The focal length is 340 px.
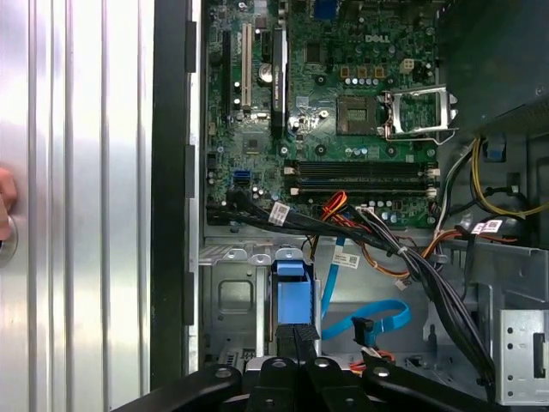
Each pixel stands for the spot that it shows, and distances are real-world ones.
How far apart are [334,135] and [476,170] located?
0.479ft

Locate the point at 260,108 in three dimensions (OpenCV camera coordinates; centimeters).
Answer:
(-1.3, -10.6, 35.9)

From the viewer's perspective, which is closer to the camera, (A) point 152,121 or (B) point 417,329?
(A) point 152,121

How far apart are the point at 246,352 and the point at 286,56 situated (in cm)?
28.9

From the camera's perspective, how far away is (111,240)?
372 mm

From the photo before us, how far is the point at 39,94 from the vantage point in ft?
1.214

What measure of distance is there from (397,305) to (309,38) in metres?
0.285

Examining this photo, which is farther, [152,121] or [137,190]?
[137,190]

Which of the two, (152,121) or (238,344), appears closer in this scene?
(152,121)

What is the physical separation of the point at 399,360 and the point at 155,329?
0.287m

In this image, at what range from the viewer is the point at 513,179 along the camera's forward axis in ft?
1.224

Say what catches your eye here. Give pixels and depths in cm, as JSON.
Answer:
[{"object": "cage", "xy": [232, 296], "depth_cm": 36.8}]

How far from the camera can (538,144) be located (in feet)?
1.199

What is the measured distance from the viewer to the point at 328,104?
0.361m

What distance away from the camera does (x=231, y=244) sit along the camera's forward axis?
364 mm

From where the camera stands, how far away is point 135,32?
0.376 m

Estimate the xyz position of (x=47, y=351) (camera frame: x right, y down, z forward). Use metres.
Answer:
(-0.246, 0.155, 0.368)

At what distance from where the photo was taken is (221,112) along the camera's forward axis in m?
0.357
